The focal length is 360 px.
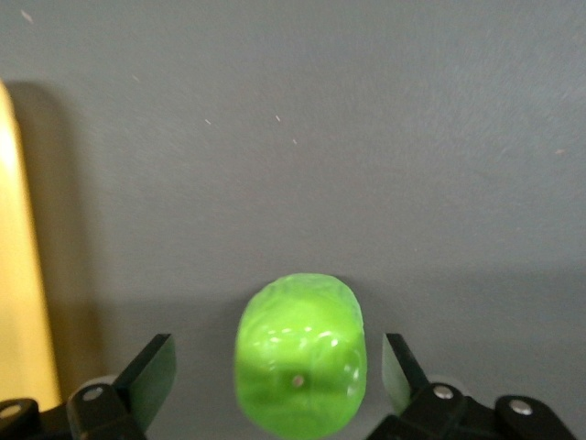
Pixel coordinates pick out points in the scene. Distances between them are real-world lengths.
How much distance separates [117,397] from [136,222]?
133 mm

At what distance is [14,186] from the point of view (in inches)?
7.70

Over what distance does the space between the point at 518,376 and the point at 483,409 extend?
13.5 centimetres

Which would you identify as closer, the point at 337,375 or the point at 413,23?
the point at 337,375

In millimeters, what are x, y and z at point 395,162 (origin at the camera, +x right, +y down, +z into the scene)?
(59, -35, 211)

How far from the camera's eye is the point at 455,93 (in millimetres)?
208

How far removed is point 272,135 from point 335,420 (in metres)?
0.154

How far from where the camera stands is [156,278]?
22.0 centimetres

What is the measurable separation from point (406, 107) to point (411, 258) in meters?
0.090

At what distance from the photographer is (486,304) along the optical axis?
0.687ft

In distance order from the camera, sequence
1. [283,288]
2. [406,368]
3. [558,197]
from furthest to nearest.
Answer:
1. [558,197]
2. [283,288]
3. [406,368]

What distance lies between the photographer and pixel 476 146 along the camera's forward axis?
208mm

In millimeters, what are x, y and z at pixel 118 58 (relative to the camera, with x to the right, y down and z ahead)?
(-110, -102, 219)

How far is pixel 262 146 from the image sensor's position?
0.215 metres

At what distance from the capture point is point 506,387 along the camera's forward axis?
210mm

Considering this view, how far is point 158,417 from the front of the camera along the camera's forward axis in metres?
0.222

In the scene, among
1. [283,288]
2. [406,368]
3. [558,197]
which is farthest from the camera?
[558,197]

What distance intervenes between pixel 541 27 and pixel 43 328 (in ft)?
1.094

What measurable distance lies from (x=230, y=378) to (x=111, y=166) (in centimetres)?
15.1

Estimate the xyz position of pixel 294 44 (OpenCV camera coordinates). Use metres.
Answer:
(-0.001, -0.107, 0.213)

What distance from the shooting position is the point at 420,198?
0.691ft

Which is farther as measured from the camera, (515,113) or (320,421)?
(515,113)

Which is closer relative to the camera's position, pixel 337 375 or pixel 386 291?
pixel 337 375
